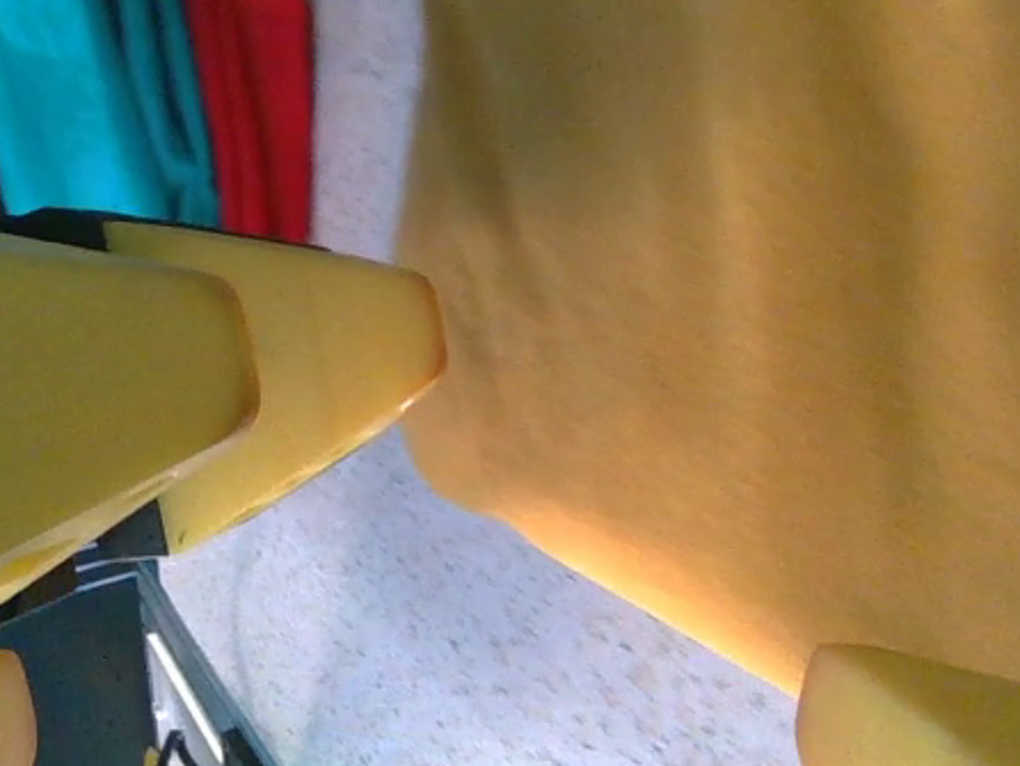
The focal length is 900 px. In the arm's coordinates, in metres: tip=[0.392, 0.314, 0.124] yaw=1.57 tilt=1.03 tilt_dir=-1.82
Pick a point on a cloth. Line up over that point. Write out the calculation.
Cloth: at (769, 197)
Where the gripper would land: (962, 481)
Offset right in the image ≈ -0.037 m
Offset up in the image ≈ 0.045 m
Image right, in the arm's axes = (cos(yaw), sin(yaw)) = (cos(1.57), sin(1.57)) = (0.001, 1.000)
Image up, in the arm's axes = (-sin(yaw), cos(yaw)) = (-1.000, 0.001)
Move = offset right × image right + offset up × image up = -0.037 × (0.001, 1.000) + 0.045 × (-1.000, 0.001) = (-0.045, -0.037) m
Goal = tip + move = (0.392, 0.314) + (-0.045, -0.037) = (0.347, 0.277) m
Length of the move = √((-0.045)² + (-0.037)²) = 0.058 m
Lined up already (within 0.02 m)? 0.058 ≥ 0.02, so no
